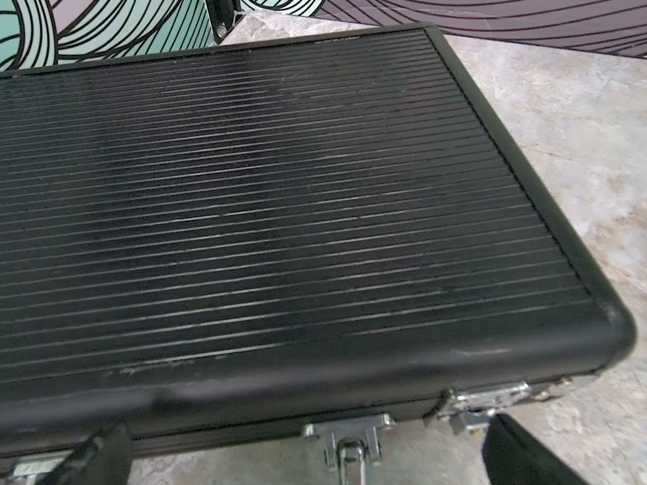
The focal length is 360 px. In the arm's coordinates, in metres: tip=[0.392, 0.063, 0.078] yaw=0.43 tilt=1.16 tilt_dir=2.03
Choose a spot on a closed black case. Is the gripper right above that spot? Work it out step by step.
Closed black case: pixel (189, 226)
Spot straight below the gripper: (314, 449)
Error right in the picture: about -0.052 m
Error up in the picture: about 0.076 m
Picture right, in the arm's axes = (cos(yaw), sin(yaw)) = (cos(0.43), sin(0.43)) = (0.909, 0.417)
Picture up, in the arm's axes = (-sin(yaw), cos(yaw)) = (-0.417, 0.909)
Move = error right * picture right + error up * picture up = -0.052 * (0.909, 0.417) + 0.076 * (-0.417, 0.909) = (-0.079, 0.047) m
New position = tip + move = (0.392, 0.063) + (-0.079, 0.047) = (0.313, 0.110) m
Distance to move = sqrt((-0.079)^2 + 0.047^2) = 0.092 m
Lined up (within 0.02 m)? 0.092 >= 0.02, so no
